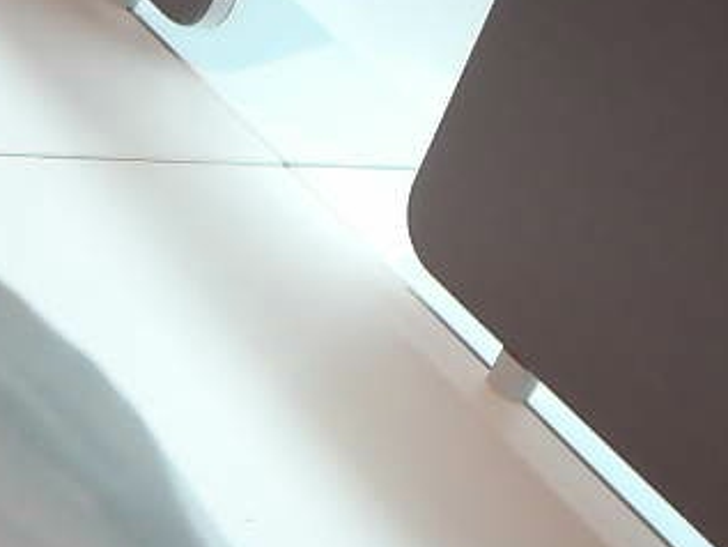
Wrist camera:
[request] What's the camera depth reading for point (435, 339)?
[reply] I'd estimate 51.3 centimeters.
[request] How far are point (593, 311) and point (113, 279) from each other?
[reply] Approximately 20.4 centimeters.
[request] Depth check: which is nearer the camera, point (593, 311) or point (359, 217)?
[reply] Point (593, 311), I think.
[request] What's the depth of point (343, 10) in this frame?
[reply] 92.6 centimeters from the camera.
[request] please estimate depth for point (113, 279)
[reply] About 45.0 centimeters.
